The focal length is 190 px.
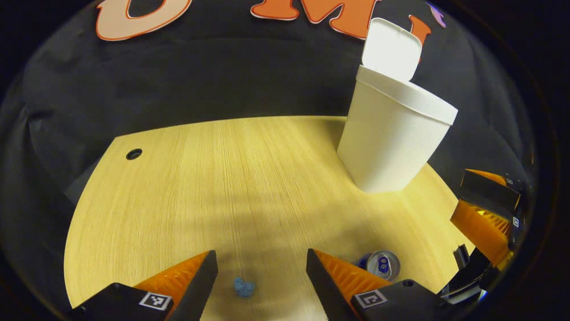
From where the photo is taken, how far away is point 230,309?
0.478 feet

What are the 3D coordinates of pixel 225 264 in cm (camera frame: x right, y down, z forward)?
(-7.6, 15.6, 19.8)

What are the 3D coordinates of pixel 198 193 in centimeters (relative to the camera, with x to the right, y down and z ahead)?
(-14.8, 6.3, 28.3)

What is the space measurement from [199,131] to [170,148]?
94mm

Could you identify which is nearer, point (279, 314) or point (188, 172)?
point (279, 314)

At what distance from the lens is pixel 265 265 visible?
20.8cm

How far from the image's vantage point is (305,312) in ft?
0.515

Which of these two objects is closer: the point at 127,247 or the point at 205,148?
the point at 127,247

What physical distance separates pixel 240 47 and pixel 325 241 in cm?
46.9

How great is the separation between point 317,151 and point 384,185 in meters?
0.176

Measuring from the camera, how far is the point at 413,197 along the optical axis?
370 mm

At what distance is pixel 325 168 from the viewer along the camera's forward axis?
1.259 feet

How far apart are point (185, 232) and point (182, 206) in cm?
5.5

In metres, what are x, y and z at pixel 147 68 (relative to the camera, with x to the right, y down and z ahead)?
(-0.304, -0.259, 0.286)

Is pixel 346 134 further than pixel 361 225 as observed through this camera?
Yes

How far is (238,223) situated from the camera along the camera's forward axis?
9.97 inches

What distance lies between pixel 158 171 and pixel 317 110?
483mm

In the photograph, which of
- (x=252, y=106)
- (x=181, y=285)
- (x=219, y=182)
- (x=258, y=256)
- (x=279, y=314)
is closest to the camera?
(x=181, y=285)

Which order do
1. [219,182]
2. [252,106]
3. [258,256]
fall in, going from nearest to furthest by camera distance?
[258,256], [219,182], [252,106]

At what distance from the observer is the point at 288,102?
50.0 cm

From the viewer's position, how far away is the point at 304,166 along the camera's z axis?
37.9cm

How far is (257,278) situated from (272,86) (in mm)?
471

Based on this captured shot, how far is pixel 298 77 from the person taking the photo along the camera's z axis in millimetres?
446
